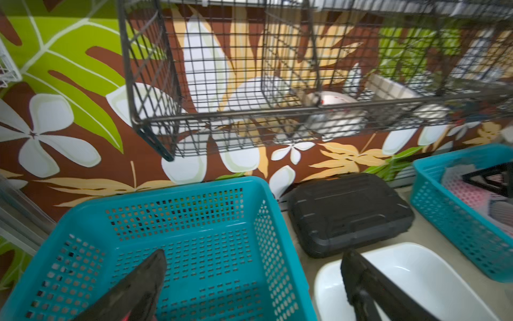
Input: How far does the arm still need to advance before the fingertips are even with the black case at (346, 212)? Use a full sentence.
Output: Ignoring sideways offset, the black case at (346, 212) is ahead of the fingertips along the tool axis by 8.5 in.
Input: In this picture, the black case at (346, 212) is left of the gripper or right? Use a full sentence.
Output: The black case at (346, 212) is positioned to the gripper's right.
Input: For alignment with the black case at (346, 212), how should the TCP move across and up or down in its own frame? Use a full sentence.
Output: The in-plane displacement from the gripper axis to the black case at (346, 212) amounts to 7.3 in right and 6.6 in down.
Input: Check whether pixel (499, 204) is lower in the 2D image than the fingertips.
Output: No.
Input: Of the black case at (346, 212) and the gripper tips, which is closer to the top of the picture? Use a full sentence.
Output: The black case at (346, 212) is nearer the top of the picture than the gripper tips.
